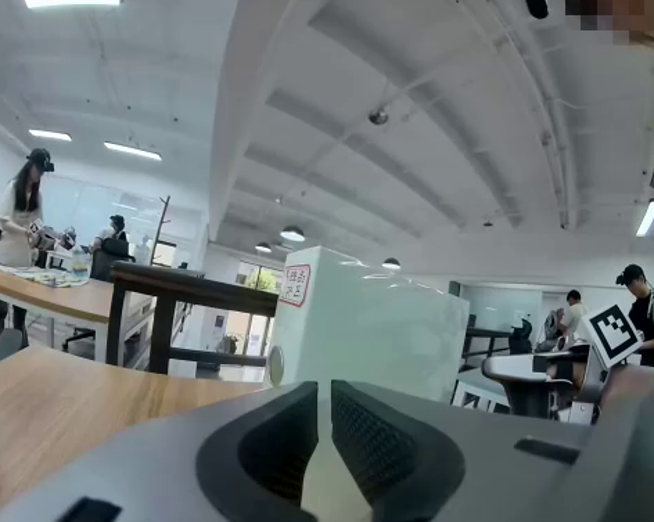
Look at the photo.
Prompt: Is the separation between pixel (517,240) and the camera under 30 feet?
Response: yep

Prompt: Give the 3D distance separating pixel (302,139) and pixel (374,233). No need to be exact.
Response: about 14 feet

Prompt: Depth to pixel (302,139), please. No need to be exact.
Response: about 12 feet

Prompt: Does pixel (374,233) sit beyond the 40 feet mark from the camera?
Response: nope

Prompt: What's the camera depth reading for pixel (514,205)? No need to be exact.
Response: about 12 feet

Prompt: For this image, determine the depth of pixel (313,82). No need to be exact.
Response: about 8 feet

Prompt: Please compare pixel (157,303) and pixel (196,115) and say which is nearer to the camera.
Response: pixel (157,303)

